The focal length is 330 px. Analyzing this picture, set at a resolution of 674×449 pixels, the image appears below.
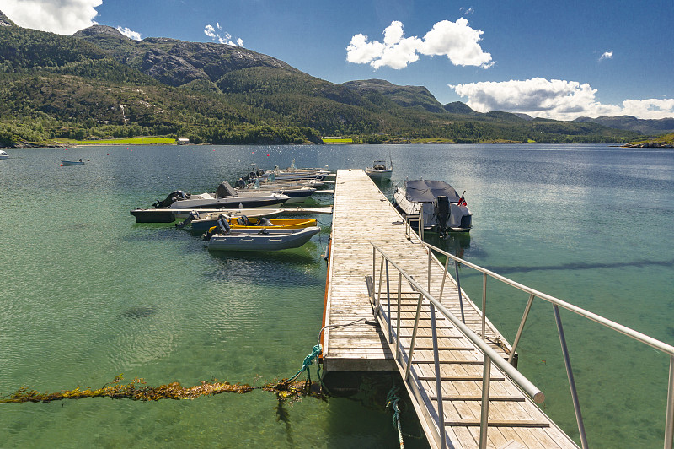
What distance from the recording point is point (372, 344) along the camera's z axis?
27.1 feet

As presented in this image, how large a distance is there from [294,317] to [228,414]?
4.88m

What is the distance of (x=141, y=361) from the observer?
1029 cm

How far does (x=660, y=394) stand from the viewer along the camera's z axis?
9008 millimetres

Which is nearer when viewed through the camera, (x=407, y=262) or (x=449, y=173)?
(x=407, y=262)

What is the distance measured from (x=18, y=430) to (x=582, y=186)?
2400 inches

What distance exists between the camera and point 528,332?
11766mm

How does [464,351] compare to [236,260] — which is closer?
[464,351]

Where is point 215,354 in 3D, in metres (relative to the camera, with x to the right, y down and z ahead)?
(-3.87, 4.11, 10.60)

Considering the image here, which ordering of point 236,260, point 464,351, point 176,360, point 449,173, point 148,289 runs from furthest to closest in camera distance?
point 449,173 > point 236,260 > point 148,289 > point 176,360 > point 464,351

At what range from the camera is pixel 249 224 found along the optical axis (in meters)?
22.1

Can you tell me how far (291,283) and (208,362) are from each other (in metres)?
6.36

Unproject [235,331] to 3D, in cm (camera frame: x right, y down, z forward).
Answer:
(-363, 381, 1191)

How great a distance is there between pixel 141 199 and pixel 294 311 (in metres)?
31.5

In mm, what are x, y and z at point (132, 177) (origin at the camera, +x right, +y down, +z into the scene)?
(-33603, -7691, 54875)

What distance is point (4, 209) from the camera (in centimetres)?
3017

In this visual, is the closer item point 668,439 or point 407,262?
point 668,439

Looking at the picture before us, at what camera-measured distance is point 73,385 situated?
9289 millimetres

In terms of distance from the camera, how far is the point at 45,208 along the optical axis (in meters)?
31.3

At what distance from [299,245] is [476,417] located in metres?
15.6

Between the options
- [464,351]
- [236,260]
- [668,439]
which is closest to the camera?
[668,439]

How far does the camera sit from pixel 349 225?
795 inches

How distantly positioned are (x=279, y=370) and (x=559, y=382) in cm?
788
